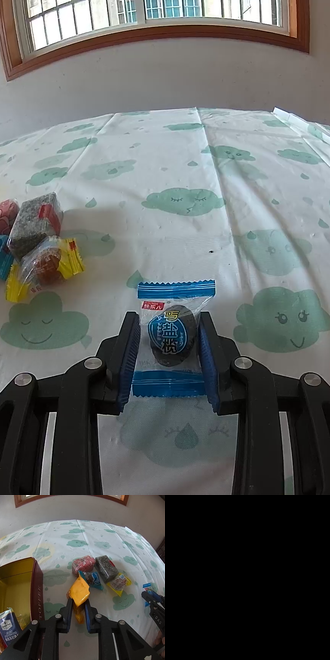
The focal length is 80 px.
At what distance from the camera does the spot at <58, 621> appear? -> 68 mm
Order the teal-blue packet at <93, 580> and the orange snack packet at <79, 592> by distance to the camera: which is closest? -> the orange snack packet
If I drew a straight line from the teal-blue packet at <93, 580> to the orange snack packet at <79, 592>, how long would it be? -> 52 mm
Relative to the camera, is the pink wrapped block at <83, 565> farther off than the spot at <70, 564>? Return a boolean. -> false
